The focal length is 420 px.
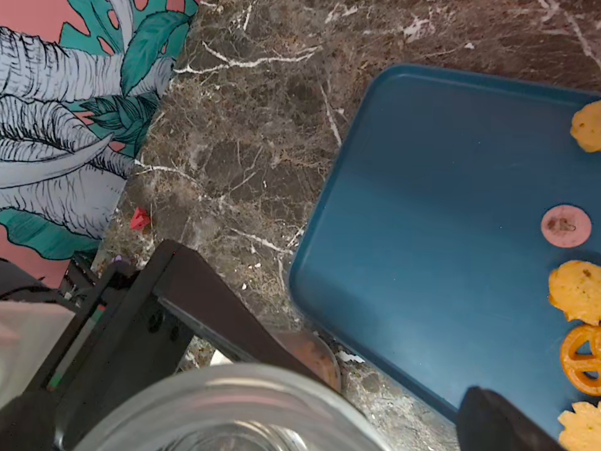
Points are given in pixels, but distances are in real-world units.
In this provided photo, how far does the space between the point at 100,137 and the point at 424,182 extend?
0.521m

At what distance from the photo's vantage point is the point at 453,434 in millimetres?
378

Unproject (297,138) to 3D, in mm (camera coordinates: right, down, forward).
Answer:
(-7, -101, 508)

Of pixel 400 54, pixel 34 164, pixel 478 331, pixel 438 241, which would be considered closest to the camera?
pixel 478 331

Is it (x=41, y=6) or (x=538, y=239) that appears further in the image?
(x=41, y=6)

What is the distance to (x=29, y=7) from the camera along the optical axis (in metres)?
0.509

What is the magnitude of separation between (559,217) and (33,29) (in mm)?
654

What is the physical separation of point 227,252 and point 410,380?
25.1cm

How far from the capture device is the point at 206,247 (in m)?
0.551

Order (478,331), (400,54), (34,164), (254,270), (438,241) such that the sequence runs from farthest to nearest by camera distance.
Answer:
1. (34,164)
2. (254,270)
3. (400,54)
4. (438,241)
5. (478,331)

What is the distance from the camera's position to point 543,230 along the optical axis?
36.4 centimetres

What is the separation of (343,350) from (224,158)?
28.1cm

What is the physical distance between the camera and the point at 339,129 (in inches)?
18.97

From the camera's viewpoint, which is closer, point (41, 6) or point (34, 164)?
point (41, 6)

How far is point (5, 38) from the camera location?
50.0cm

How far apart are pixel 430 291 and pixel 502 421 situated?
320 millimetres

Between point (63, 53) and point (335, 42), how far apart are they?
404 mm

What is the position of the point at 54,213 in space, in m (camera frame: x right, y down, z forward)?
(-0.406, -0.018, 0.635)

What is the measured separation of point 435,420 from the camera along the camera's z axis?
386mm

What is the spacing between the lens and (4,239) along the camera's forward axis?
0.588 meters

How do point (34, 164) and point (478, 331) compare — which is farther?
point (34, 164)

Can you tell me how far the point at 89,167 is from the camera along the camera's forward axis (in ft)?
2.149

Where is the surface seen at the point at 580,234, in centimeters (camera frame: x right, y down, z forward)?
(21.1, 0.3, 35.2)
